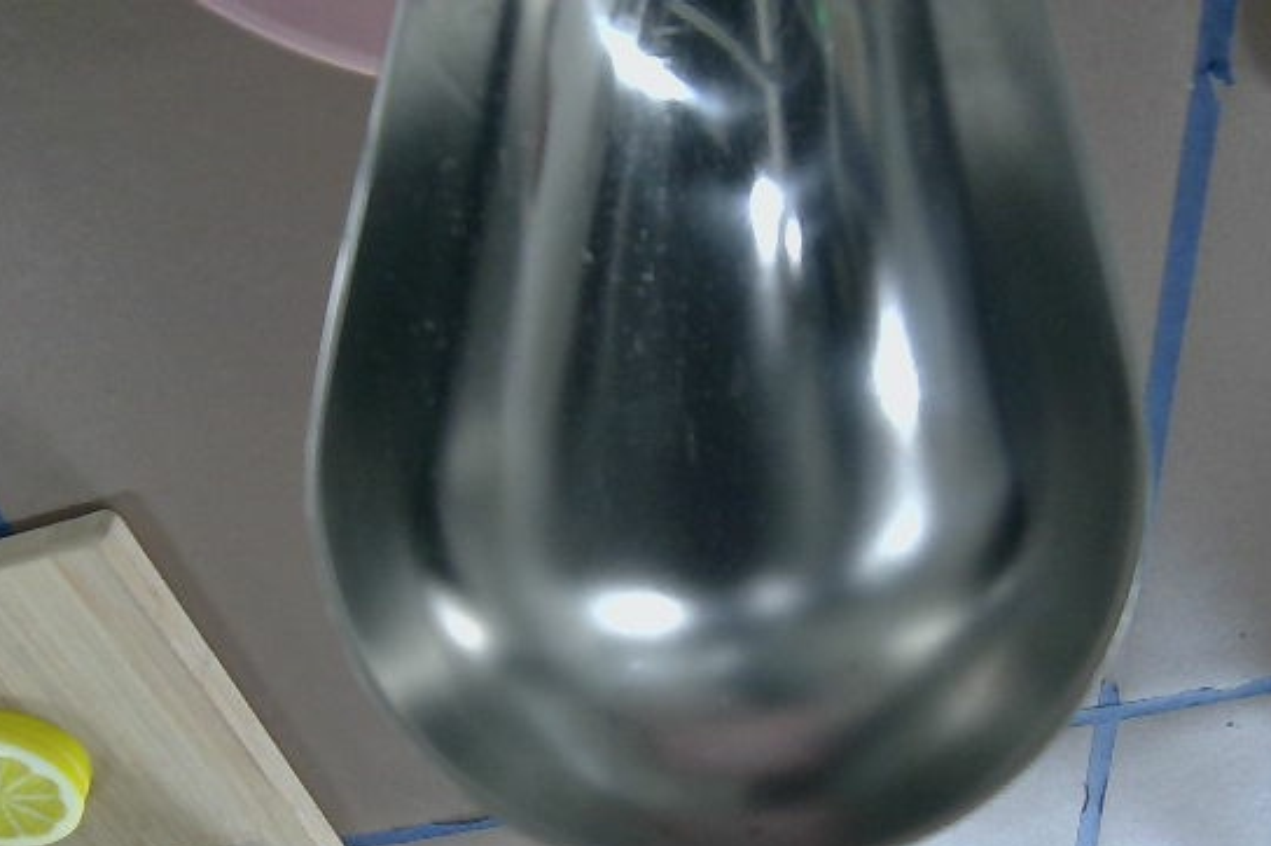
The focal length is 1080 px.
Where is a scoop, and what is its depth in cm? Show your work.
Position in the image: (730, 491)
Edge pixels: (328, 560), (1134, 560)
Size in the image = 1134 - 328 = 806 px
Real size: about 9.5 cm
Depth = focal length * real size / size in the image = 1080 * 9.5 / 806 = 12.7 cm
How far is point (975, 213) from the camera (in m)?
0.131
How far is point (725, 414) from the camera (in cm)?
12.2
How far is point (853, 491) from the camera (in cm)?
12.2
